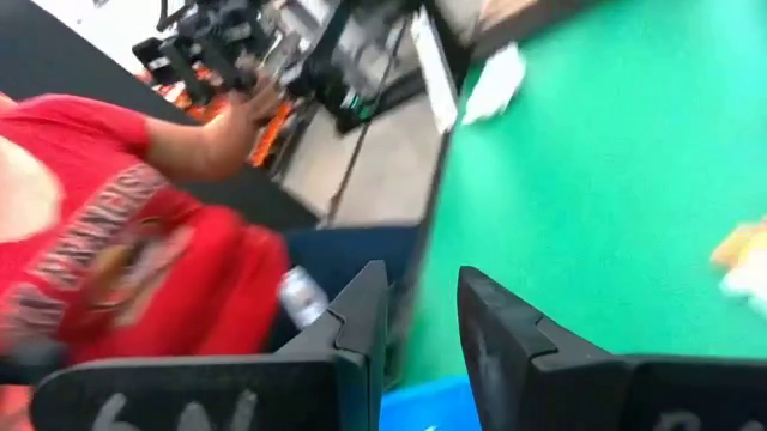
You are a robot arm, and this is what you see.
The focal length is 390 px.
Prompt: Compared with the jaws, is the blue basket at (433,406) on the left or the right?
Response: right

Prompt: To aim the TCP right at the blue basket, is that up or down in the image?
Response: down

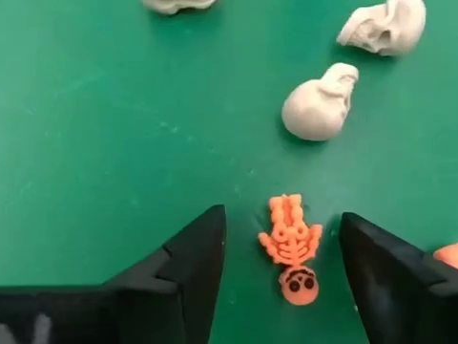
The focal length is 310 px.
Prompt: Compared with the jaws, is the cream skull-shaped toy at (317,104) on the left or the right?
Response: right

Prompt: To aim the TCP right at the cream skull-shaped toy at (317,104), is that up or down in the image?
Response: up

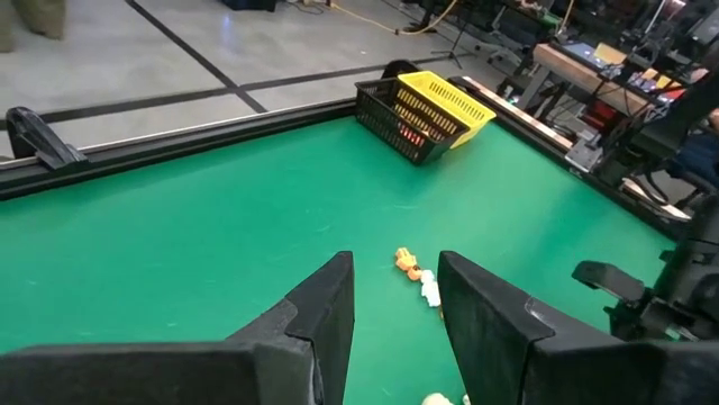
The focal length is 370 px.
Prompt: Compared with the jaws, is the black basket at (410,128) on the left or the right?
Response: right

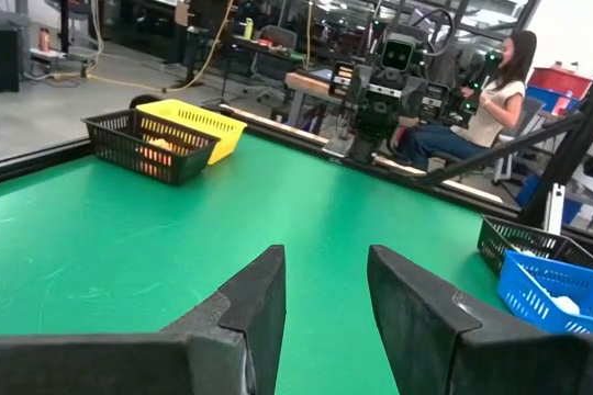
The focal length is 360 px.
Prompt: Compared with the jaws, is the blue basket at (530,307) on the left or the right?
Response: right

